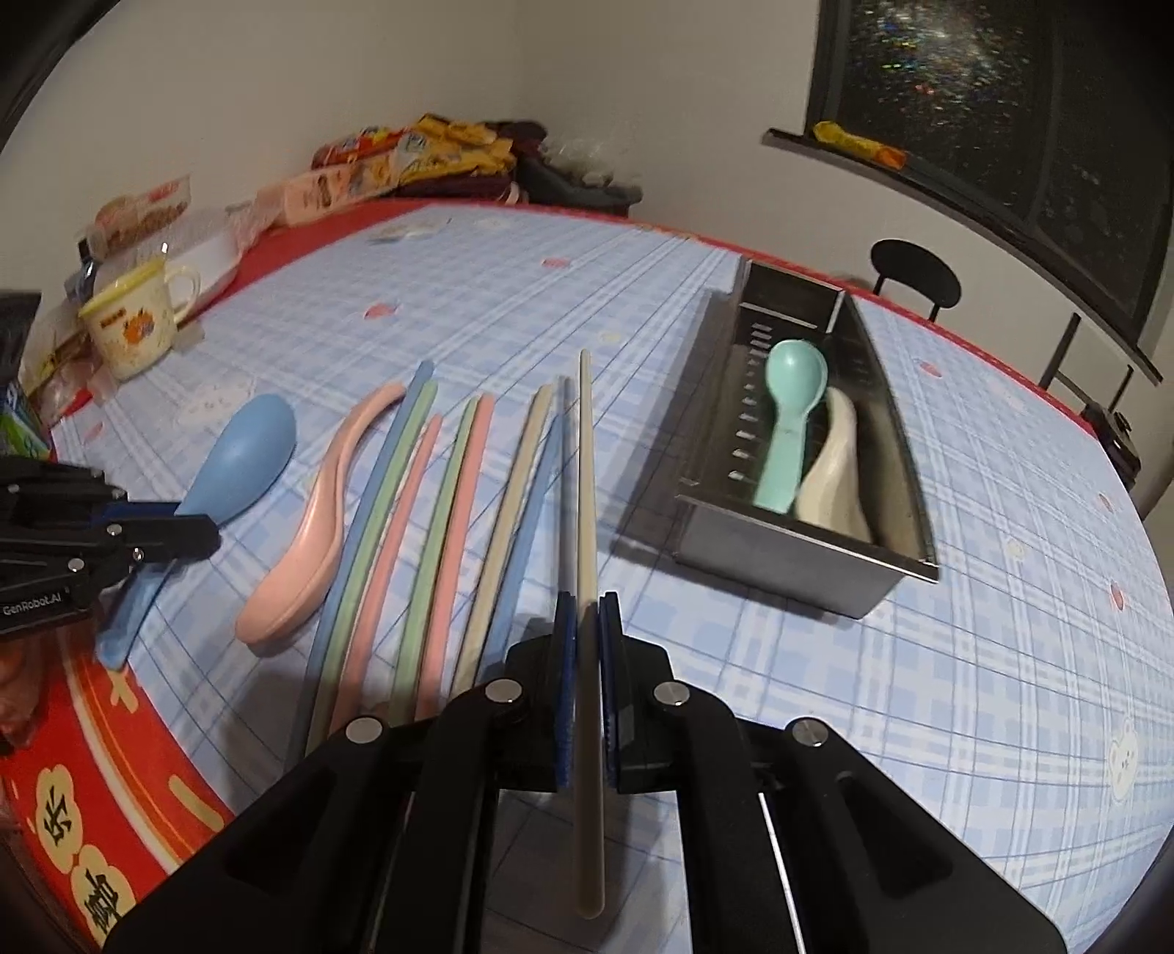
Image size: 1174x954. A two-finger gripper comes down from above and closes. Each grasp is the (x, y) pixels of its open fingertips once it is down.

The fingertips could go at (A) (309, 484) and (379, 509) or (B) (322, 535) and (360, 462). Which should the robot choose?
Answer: A

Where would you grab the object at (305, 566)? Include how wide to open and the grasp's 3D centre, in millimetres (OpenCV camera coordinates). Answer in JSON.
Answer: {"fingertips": [[305, 489], [385, 498]], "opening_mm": 41, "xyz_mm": [-100, 2, 168]}

